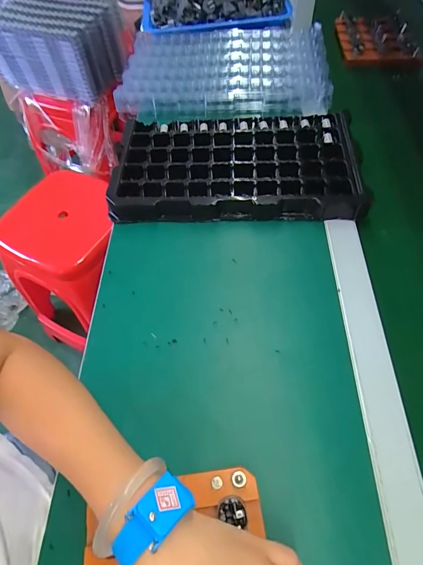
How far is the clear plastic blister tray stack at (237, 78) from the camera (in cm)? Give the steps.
Opposite edges: (113, 93), (330, 79)
Real size ≈ 41.0 cm
Size in the image = sqrt((330 - 113)^2 + (93 - 79)^2) = 217 px
Focal length ≈ 350 px
Depth = focal length * real size / size in the image = 350 * 41.0 / 217 = 66.1 cm
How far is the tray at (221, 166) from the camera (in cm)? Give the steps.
Opposite edges: (106, 193), (369, 190)
Real size ≈ 39.6 cm
Size in the image = sqrt((369 - 106)^2 + (193 - 190)^2) = 263 px
Depth = focal length * real size / size in the image = 350 * 39.6 / 263 = 52.7 cm
